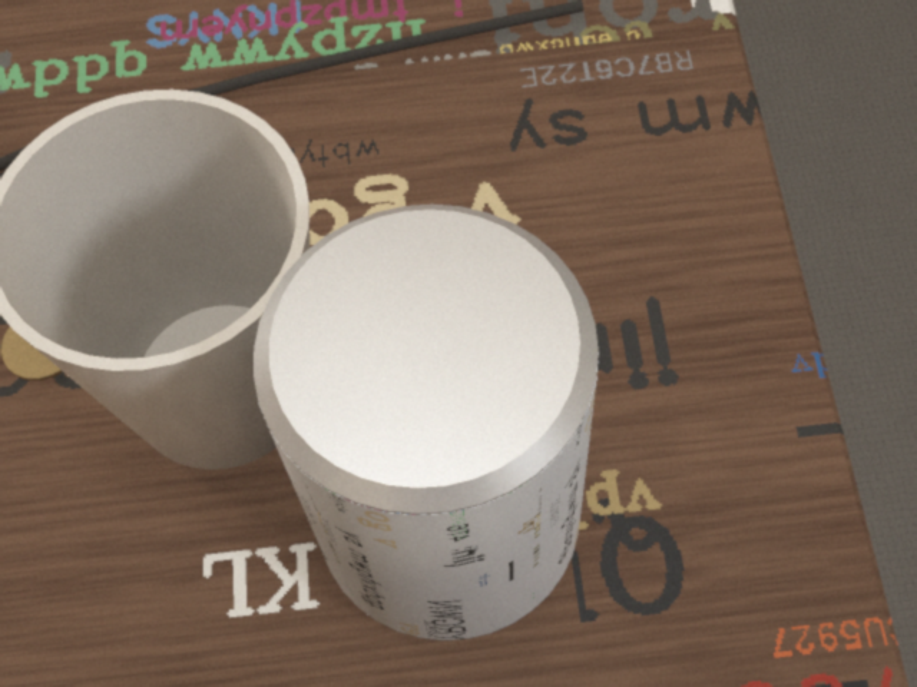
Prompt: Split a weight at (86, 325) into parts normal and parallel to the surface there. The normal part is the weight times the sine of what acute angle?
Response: approx. 8°

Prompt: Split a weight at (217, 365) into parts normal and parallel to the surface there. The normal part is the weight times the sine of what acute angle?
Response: approx. 8°

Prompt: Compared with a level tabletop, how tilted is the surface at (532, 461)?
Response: approx. 45°

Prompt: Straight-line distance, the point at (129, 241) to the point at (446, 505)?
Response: approx. 152 mm

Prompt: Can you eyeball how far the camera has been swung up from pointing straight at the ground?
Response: approx. 27°

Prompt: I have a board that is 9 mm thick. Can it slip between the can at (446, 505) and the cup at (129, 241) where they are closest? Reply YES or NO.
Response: NO

